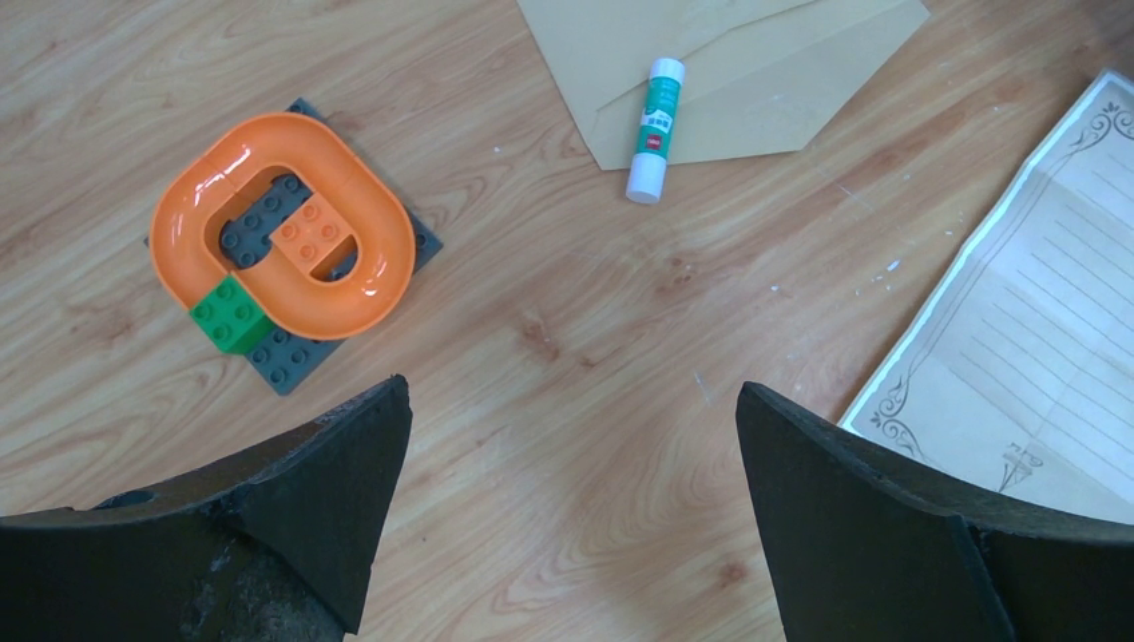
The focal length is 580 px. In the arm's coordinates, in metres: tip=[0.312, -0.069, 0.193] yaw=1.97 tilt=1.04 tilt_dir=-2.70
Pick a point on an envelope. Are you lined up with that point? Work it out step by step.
Envelope: at (781, 56)
Going straight down, the gripper lands at: (595, 402)
Gap right in the image ≈ 0.112 m
Gap up in the image ≈ 0.208 m
Image right, in the arm's axes = (cos(yaw), sin(yaw)) = (cos(1.97), sin(1.97)) = (-0.389, 0.921)
Image up, in the arm's axes = (-sin(yaw), cos(yaw)) = (-0.921, -0.389)
Move = gap right × image right + gap up × image up = 0.112 × (-0.389, 0.921) + 0.208 × (-0.921, -0.389) = (-0.235, 0.022) m
Goal = tip + move = (0.312, -0.069) + (-0.235, 0.022) = (0.077, -0.047) m
Distance to move = √((-0.235)² + 0.022²) = 0.236 m
Lined up (within 0.02 m)? 0.236 ≥ 0.02, so no
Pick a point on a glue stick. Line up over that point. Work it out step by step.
Glue stick: at (667, 72)
Going straight down, the gripper lands at: (595, 402)
Gap right in the image ≈ 0.041 m
Gap up in the image ≈ 0.188 m
Image right, in the arm's axes = (cos(yaw), sin(yaw)) = (cos(1.97), sin(1.97)) = (-0.389, 0.921)
Image up, in the arm's axes = (-sin(yaw), cos(yaw)) = (-0.921, -0.389)
Move = gap right × image right + gap up × image up = 0.041 × (-0.389, 0.921) + 0.188 × (-0.921, -0.389) = (-0.189, -0.035) m
Goal = tip + move = (0.312, -0.069) + (-0.189, -0.035) = (0.123, -0.104) m
Distance to move = √((-0.189)² + (-0.035)²) = 0.192 m
Lined up already (within 0.02 m)? 0.192 ≥ 0.02, so no
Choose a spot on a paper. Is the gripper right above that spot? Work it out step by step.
Paper: at (998, 395)
Going straight down, the gripper lands at: (595, 402)
Gap right in the image ≈ 0.227 m
Gap up in the image ≈ 0.005 m
Image right, in the arm's axes = (cos(yaw), sin(yaw)) = (cos(1.97), sin(1.97)) = (-0.389, 0.921)
Image up, in the arm's axes = (-sin(yaw), cos(yaw)) = (-0.921, -0.389)
Move = gap right × image right + gap up × image up = 0.227 × (-0.389, 0.921) + 0.005 × (-0.921, -0.389) = (-0.093, 0.207) m
Goal = tip + move = (0.312, -0.069) + (-0.093, 0.207) = (0.219, 0.138) m
Distance to move = √((-0.093)² + 0.207²) = 0.227 m
Lined up (within 0.02 m)? 0.227 ≥ 0.02, so no
